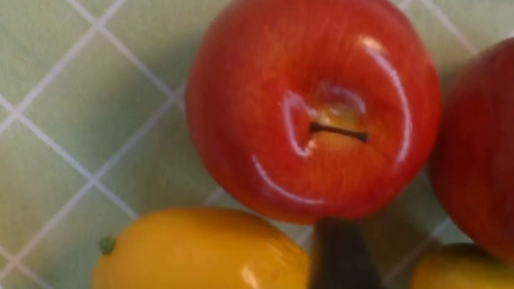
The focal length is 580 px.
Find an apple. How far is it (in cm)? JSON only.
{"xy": [314, 94], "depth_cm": 16.3}
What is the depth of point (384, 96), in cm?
16.4
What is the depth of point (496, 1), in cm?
23.0
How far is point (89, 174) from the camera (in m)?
0.237
